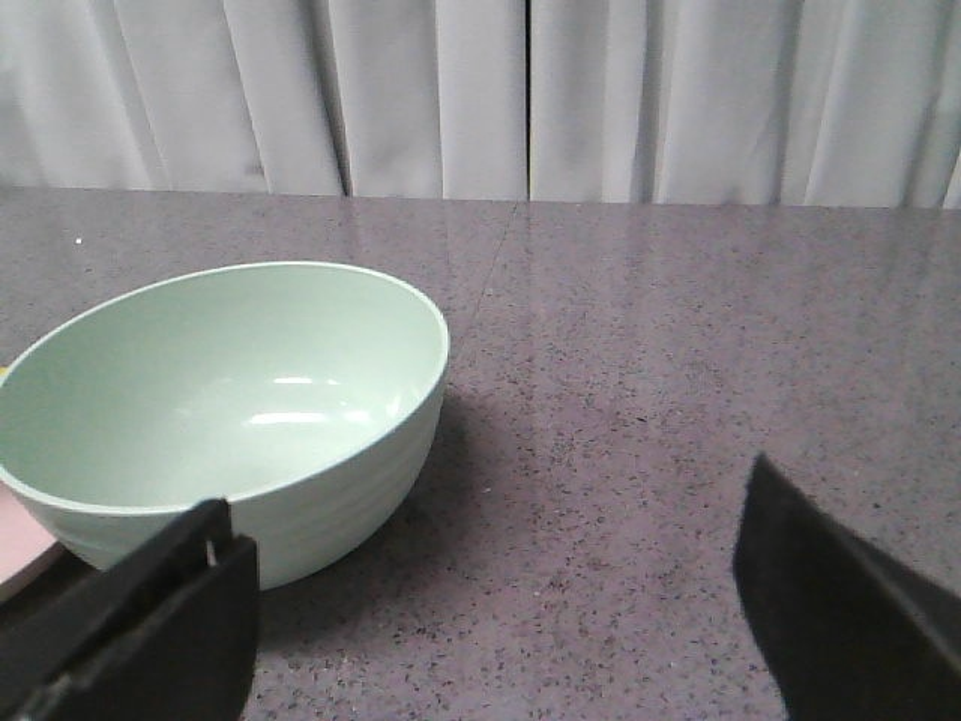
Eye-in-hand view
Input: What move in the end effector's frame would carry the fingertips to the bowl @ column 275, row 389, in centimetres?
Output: It's 12.0 cm to the left, 10.4 cm down and 29.1 cm forward in the gripper's frame.
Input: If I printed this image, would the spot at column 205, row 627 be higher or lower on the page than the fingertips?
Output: In the image, the spot at column 205, row 627 appears lower than the fingertips.
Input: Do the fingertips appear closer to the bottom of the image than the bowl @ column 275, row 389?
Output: Yes.
